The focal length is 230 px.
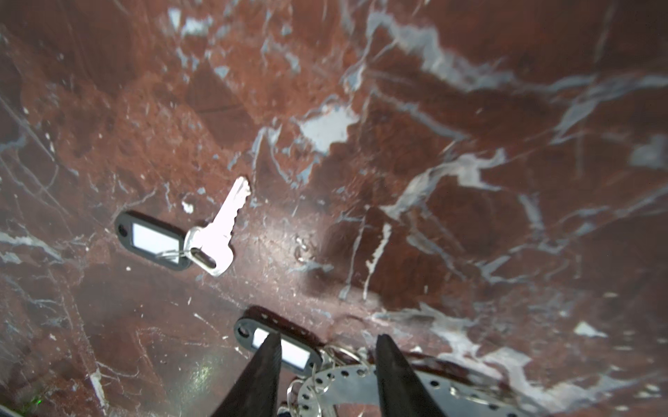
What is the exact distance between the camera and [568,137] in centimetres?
7.2

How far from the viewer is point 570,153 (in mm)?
73

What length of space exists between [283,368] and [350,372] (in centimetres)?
3.9

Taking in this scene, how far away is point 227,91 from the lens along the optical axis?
0.094 meters

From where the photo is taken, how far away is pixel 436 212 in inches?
3.45

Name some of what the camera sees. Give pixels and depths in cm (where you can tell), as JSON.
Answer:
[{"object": "band", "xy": [347, 386]}, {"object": "tag", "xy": [292, 355], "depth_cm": 12.0}]

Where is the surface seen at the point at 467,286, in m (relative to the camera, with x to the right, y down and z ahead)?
(0.056, 0.028, 0.093)

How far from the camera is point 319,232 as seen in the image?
10.2 cm

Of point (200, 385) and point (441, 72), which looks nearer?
point (441, 72)

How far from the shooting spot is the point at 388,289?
0.102 metres

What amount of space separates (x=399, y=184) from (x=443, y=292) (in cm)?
4.6

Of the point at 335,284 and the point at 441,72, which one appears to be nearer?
the point at 441,72

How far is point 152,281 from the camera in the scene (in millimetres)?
137

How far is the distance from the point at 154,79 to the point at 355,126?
87mm

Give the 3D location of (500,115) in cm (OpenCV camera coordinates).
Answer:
(5.5, -2.8, 7.4)

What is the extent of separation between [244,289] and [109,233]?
3.43 inches

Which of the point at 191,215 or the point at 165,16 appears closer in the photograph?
the point at 165,16

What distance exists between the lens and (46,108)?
0.390 ft
